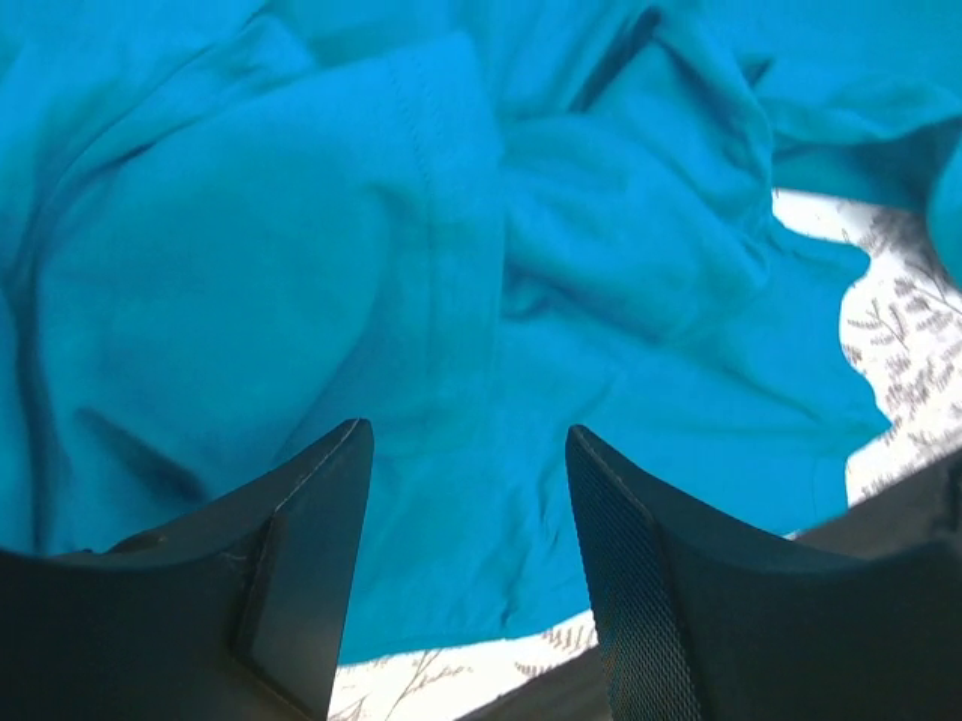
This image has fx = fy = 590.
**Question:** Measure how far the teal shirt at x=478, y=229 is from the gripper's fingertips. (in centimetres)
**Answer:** ~5.7 cm

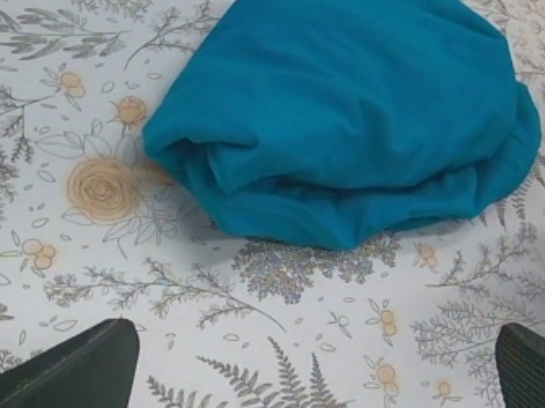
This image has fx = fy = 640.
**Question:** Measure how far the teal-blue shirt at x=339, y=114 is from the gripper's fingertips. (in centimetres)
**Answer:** ~23.8 cm

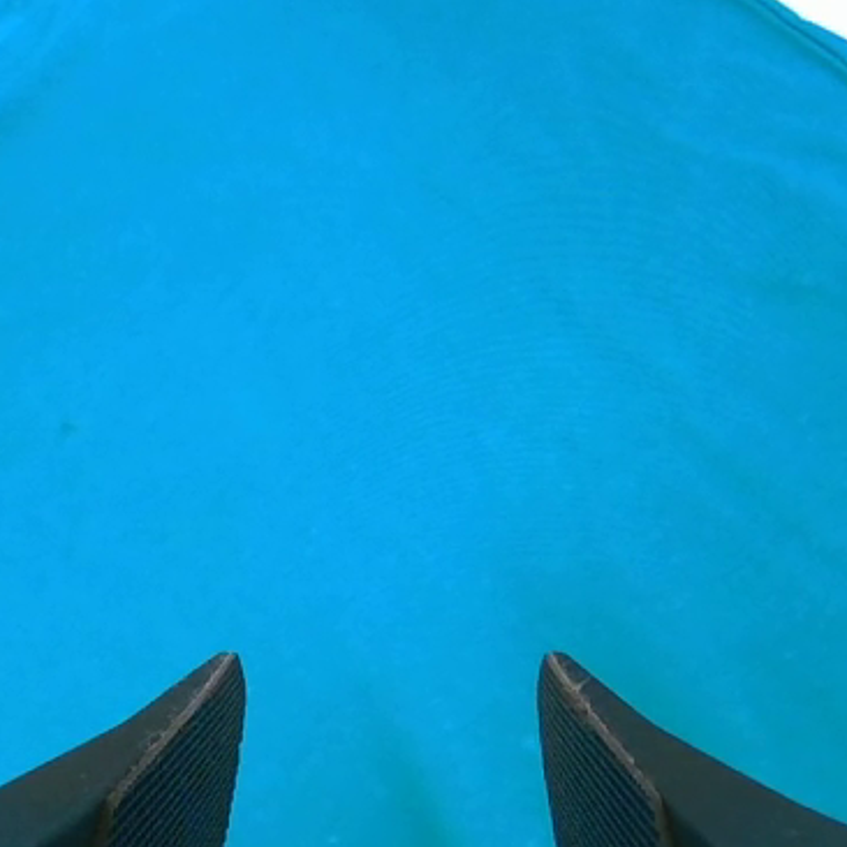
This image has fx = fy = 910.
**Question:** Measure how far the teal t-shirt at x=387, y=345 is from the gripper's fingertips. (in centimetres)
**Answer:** ~17.6 cm

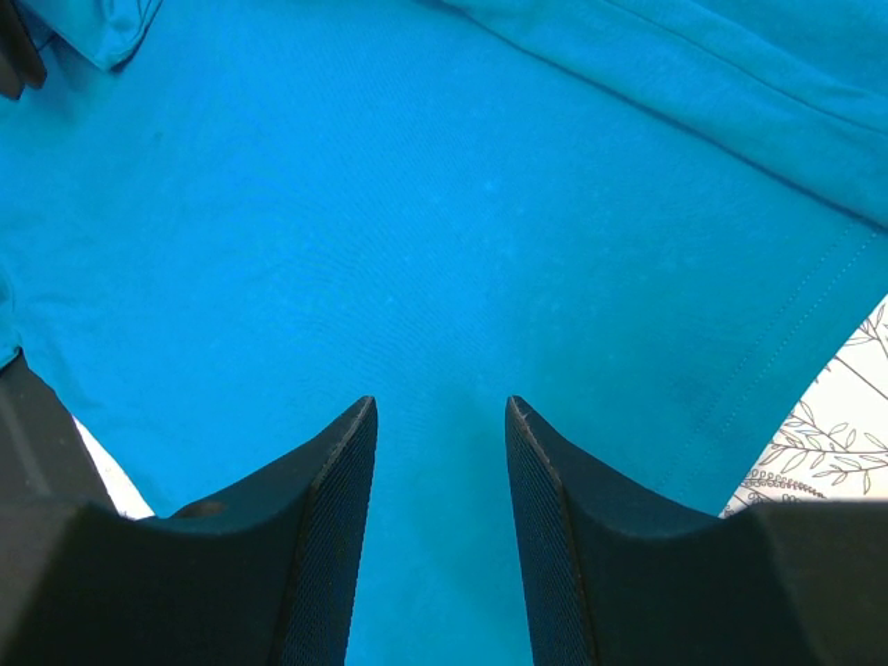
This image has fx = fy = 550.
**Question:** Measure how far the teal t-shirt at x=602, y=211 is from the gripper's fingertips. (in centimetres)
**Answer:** ~10.4 cm

